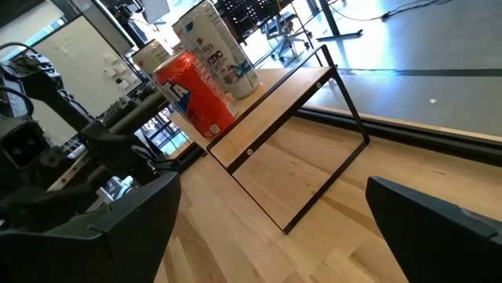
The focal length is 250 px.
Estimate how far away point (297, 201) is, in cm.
40.3
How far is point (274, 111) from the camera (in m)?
0.34
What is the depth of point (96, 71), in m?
2.71
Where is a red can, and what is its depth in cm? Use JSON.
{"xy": [183, 79], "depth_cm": 32.7}
